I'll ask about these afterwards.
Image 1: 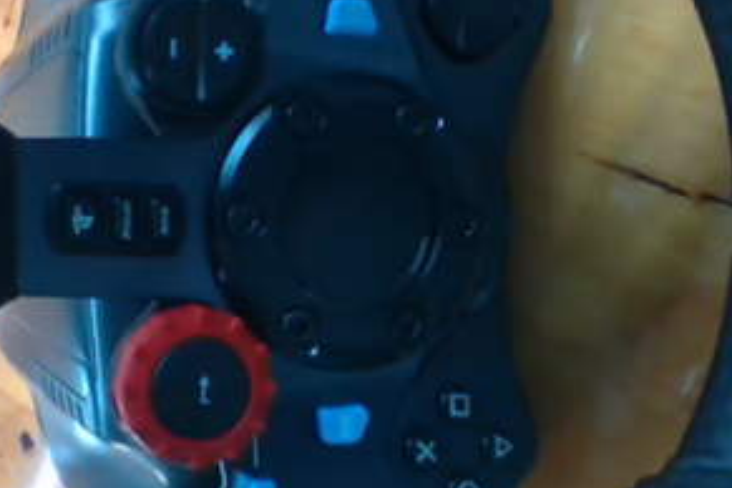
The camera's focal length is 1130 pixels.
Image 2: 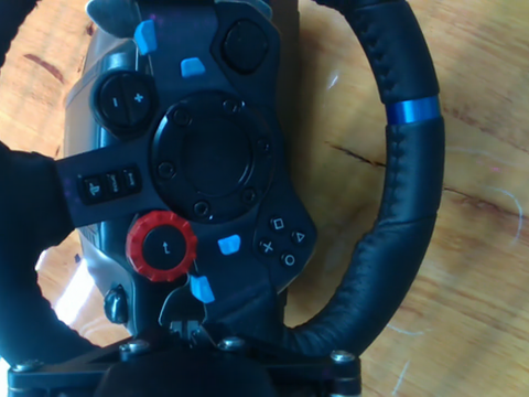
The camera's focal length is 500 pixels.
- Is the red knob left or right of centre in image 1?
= left
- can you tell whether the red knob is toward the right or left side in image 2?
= left
